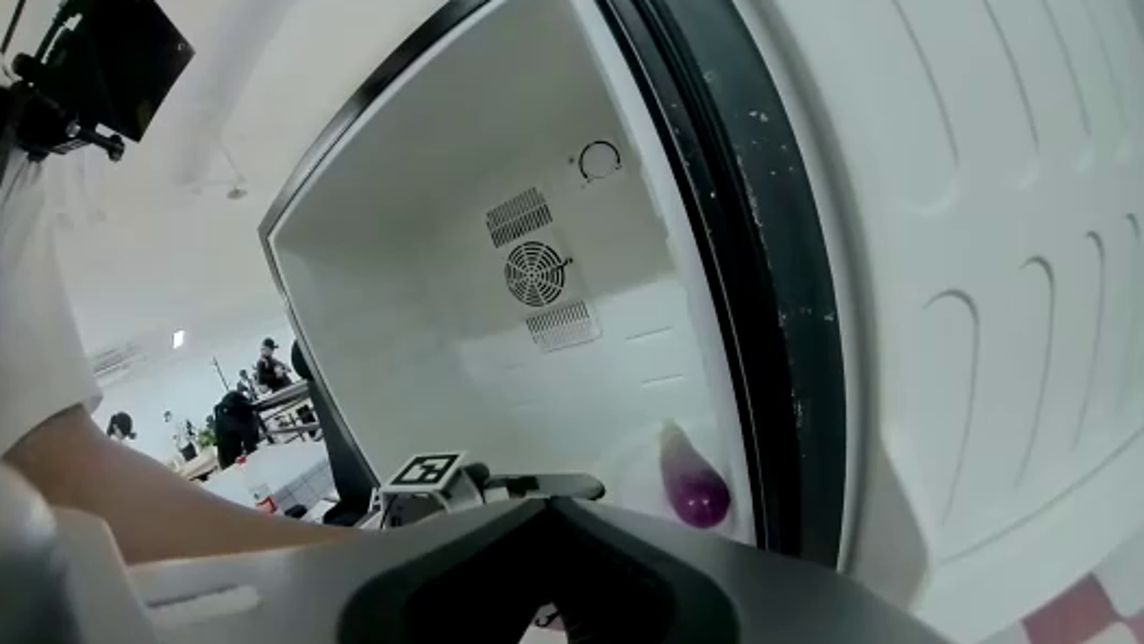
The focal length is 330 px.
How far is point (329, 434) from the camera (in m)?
1.02
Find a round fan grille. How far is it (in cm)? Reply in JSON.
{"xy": [536, 273], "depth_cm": 42.1}
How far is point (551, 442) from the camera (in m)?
0.51
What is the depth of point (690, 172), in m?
0.10
